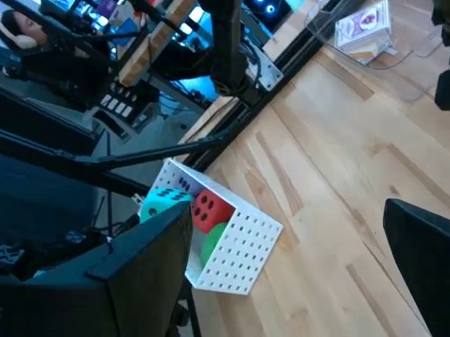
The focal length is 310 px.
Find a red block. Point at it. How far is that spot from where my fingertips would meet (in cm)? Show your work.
Where the fingertips would meet: pixel (294, 218), depth ≈ 10.9 cm
Red block: pixel (212, 210), depth ≈ 56.1 cm
Ahead = object depth - fingertip depth = 56.1 - 10.9 = 45.2 cm
Right of the fingertips ≈ -10.7 cm
Down from the fingertips ≈ 6.1 cm
Distance = √(ahead² + right² + down²) = √(45.2² + (-10.7)² + 6.1²) = 46.8 cm
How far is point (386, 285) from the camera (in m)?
0.413
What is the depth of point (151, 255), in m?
0.075
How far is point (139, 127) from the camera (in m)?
1.967
